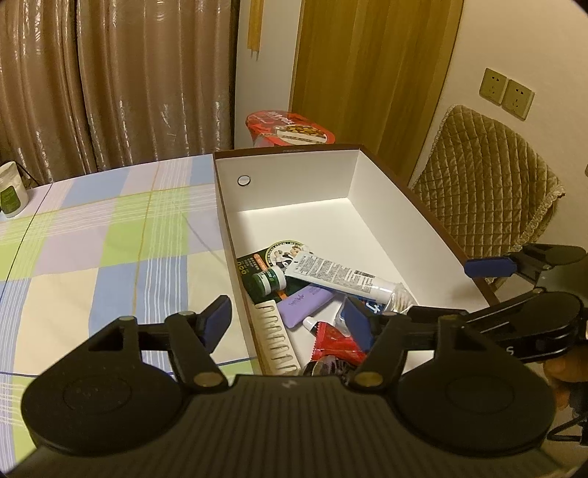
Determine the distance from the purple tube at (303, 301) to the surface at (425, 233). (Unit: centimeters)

about 17.8 centimeters

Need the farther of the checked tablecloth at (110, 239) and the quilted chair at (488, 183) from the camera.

the quilted chair

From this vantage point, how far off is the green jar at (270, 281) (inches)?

about 12.9 inches

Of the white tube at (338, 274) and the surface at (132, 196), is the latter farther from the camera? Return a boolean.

true

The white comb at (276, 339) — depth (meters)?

about 0.259 meters

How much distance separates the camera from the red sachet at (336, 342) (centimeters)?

about 26.8 centimeters

